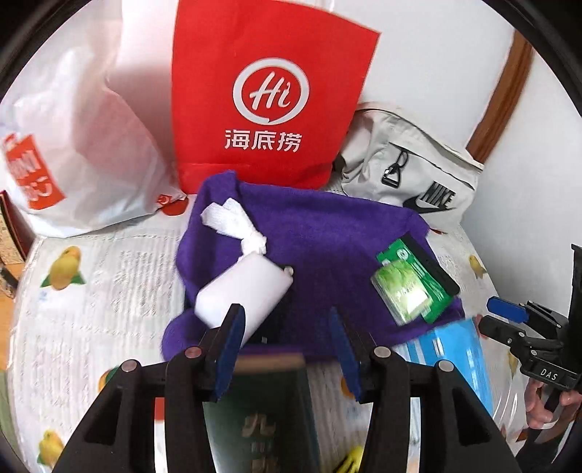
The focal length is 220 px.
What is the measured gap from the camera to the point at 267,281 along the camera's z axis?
0.193 meters

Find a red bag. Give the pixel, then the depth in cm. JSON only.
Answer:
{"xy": [269, 98], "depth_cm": 20.9}

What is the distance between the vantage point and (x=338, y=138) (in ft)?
0.898

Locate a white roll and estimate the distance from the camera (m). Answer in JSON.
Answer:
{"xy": [244, 295], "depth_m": 0.174}

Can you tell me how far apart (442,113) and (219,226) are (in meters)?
0.559

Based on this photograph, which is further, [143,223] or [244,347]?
[143,223]

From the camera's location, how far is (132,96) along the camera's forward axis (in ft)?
0.730

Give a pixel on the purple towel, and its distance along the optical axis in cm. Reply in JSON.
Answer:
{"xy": [327, 233], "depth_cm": 30.6}

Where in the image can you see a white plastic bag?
(80, 146)

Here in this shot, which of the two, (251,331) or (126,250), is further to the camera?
(126,250)

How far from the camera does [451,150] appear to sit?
29.4 cm

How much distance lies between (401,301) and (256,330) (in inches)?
6.66

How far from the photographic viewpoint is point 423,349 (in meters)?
0.203

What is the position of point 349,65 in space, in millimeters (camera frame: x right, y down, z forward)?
(72, -218, 185)

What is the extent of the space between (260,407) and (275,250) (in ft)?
0.591

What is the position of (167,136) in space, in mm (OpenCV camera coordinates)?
(-195, -188, 290)

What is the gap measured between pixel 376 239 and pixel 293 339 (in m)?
0.204

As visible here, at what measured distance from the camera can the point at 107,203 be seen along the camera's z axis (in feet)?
0.627

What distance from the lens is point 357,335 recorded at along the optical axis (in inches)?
3.36

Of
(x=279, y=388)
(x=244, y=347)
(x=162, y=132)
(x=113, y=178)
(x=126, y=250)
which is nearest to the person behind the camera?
(x=279, y=388)

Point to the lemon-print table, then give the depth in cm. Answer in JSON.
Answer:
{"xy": [109, 284], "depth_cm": 19.3}

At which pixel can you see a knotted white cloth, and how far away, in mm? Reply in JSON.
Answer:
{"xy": [233, 222], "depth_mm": 253}

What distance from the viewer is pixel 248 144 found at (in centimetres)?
25.5
